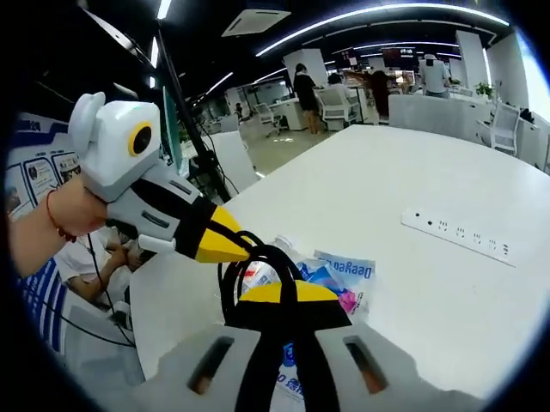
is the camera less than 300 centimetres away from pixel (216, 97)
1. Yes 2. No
2

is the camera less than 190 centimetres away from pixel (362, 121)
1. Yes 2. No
2

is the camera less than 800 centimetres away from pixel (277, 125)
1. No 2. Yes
2

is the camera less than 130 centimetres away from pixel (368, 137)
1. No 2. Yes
2

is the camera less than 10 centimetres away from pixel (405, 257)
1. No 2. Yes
1

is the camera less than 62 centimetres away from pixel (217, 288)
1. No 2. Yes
2

